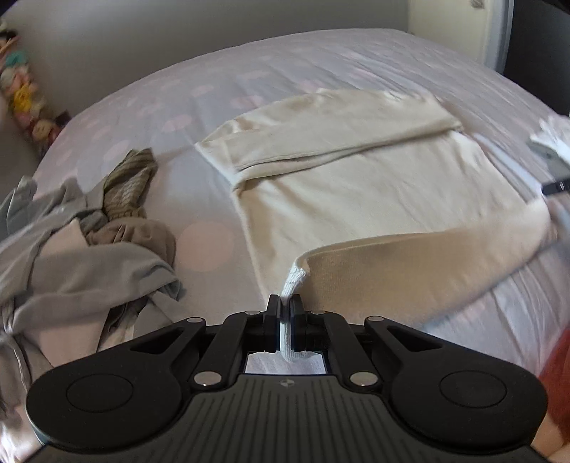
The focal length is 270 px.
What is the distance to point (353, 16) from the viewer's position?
1.515 m

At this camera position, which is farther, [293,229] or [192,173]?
[192,173]

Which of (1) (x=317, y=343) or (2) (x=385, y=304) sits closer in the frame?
(1) (x=317, y=343)

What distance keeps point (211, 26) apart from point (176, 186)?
167.7 cm

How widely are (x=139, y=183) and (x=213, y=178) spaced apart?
12.0 centimetres

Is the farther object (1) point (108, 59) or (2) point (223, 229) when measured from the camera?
(1) point (108, 59)

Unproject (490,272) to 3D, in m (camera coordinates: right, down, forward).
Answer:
(0.219, 0.036, 0.224)

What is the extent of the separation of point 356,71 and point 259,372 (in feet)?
2.240

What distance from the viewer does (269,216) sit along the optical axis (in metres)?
0.309

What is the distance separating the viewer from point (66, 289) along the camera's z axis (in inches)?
7.48

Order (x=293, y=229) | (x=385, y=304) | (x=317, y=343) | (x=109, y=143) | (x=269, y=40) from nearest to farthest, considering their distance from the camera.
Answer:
(x=317, y=343) → (x=385, y=304) → (x=293, y=229) → (x=109, y=143) → (x=269, y=40)

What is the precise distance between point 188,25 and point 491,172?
1.868 m

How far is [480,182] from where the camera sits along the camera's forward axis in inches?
12.14

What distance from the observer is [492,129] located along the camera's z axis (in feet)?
1.282

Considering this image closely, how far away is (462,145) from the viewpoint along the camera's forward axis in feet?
1.167

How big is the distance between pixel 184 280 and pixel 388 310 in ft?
0.683

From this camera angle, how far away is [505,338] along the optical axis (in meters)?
0.194

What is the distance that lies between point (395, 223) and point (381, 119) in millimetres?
218

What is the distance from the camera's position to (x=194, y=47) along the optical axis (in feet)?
4.547

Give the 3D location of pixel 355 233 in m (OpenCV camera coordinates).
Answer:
(0.075, -0.006, 0.284)

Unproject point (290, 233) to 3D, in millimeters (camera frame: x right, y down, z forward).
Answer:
(4, -6, 294)

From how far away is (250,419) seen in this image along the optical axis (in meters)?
0.047

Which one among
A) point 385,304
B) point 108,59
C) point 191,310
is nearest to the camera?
point 385,304
